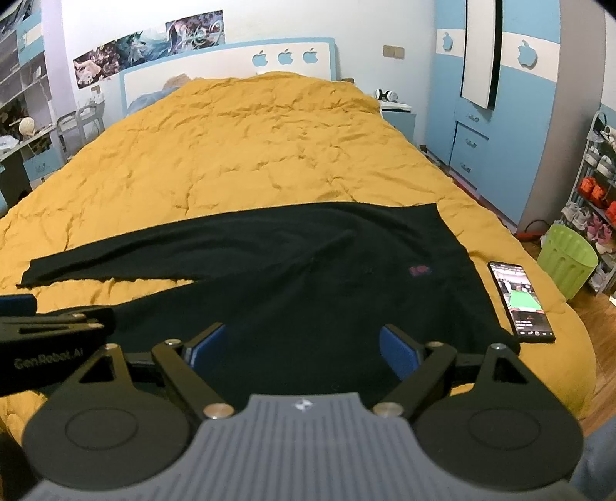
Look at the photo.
[request] If you stretched a string from the surface at (x=178, y=98) straight to the surface at (x=132, y=275), how long would it be?
[reply] 54.2 inches
[request] Identify whichever of the surface at (x=178, y=98) and the surface at (x=132, y=275) lies farther from the camera.
[reply] the surface at (x=178, y=98)
[request] Can you tell how far the surface at (x=454, y=329) is from the camera?
[reply] 11.8 inches
[request] Say the depth of the surface at (x=315, y=377).
[reply] 11.0 inches
[request] Say the depth of the surface at (x=487, y=278).
[reply] 15.1 inches
[request] Tell me the depth offset from the surface at (x=472, y=349) to the surface at (x=446, y=241).
[reply] 7.3 inches
